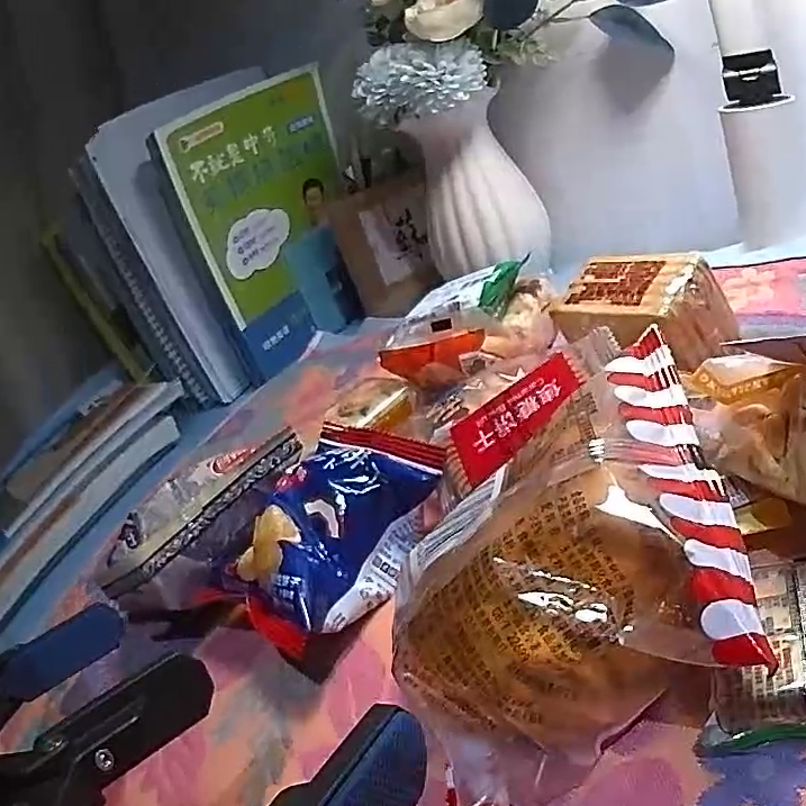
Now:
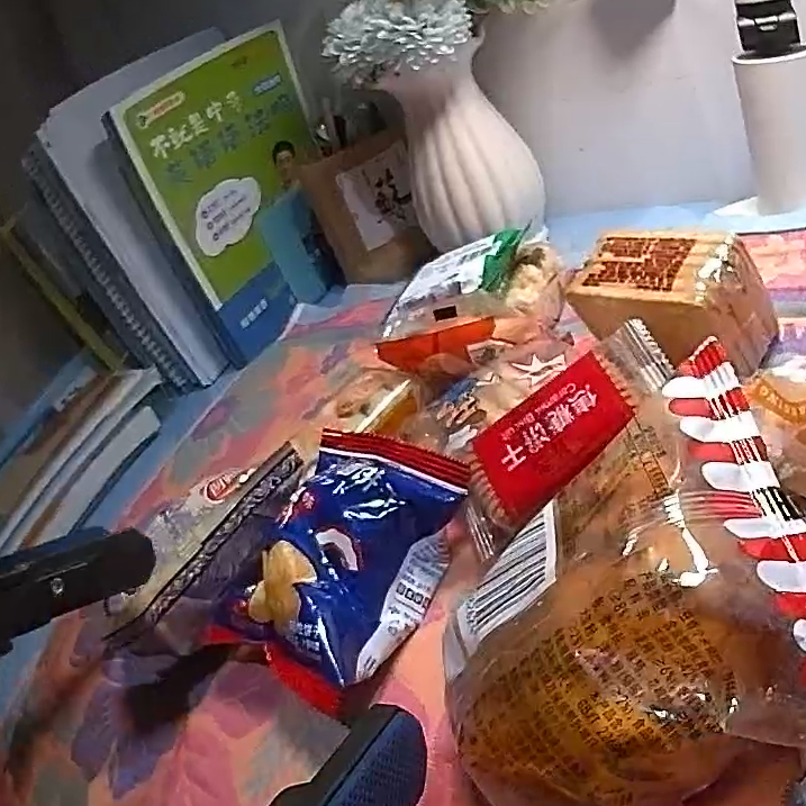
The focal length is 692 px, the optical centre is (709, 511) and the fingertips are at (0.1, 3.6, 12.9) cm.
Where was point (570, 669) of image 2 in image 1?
[489, 580]
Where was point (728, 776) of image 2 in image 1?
[646, 719]
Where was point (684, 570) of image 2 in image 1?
[597, 499]
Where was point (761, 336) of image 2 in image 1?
[720, 346]
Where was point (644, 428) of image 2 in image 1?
[584, 394]
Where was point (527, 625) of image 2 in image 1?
[461, 552]
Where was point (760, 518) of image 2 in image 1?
[675, 466]
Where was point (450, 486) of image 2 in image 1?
[428, 469]
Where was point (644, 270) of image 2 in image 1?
[619, 288]
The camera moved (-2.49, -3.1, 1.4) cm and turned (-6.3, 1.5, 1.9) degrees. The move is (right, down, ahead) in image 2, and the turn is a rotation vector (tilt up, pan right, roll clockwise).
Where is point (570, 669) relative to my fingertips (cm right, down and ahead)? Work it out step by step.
Same point in image 1: (489, 580)
Lens distortion: small
With the camera's turn undone = (489, 580) rotated by (6.3, -1.5, -1.9) degrees = (471, 512)
Parallax in y = 512 - 669 = -157 px
Pixels from centre = 512 - 511 = 1 px
Depth = (focal length · move down - pixels from centre · move ahead) / parallax = (692 · (-3.1) - 1 · 1.4) / (-157) = (-2145.2 - 1.4) / (-157) = -2146.6 / (-157) = 13.7 cm
Right of the camera ≈ -2.9 cm
Down from the camera ≈ 3.2 cm
Offset = (right, down, depth) - fingertips = (-2.9, 3.2, 13.7) - (0.1, 3.6, 12.9) = (-3.0, -0.4, 0.8) cm
Is that point where the fingertips would close? maybe
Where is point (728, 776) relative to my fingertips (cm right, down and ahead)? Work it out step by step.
Same point in image 1: (646, 719)
Lens distortion: small
With the camera's turn undone = (646, 719) rotated by (6.3, -1.5, -1.9) degrees = (635, 641)
Parallax in y = 641 - 776 = -135 px
Pixels from centre = 641 - 511 = 130 px
Depth = (focal length · move down - pixels from centre · move ahead) / parallax = (692 · (-3.1) - 130 · 1.4) / (-135) = (-2145.2 - 182) / (-135) = -2327.2 / (-135) = 17.2 cm
Right of the camera ≈ 0.5 cm
Down from the camera ≈ 7.0 cm
Offset = (right, down, depth) - fingertips = (0.5, 7.0, 17.2) - (0.1, 3.6, 12.9) = (0.4, 3.4, 4.3) cm
Is that point where the fingertips would close? no
